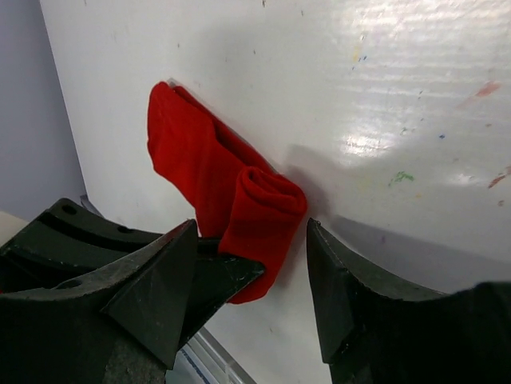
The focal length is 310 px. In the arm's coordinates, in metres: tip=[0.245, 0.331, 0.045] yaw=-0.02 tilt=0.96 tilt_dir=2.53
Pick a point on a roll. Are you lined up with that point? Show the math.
Roll: at (263, 212)
Spot straight below the gripper: (269, 221)
Offset right in the image ≈ -0.002 m
Offset up in the image ≈ 0.005 m
Image right, in the arm's axes = (cos(yaw), sin(yaw)) = (cos(-0.02), sin(-0.02)) = (1.000, -0.020)
Image up, in the arm's axes = (-sin(yaw), cos(yaw)) = (0.020, 1.000)
Move = offset right * image right + offset up * image up = -0.002 * (1.000, -0.020) + 0.005 * (0.020, 1.000) = (-0.002, 0.005) m
New position = tip + move = (0.245, 0.331) + (-0.002, 0.005) = (0.243, 0.336) m
Distance to move = sqrt((-0.002)^2 + 0.005^2) = 0.005 m
Lined up (within 0.02 m)? 0.005 < 0.02, so yes
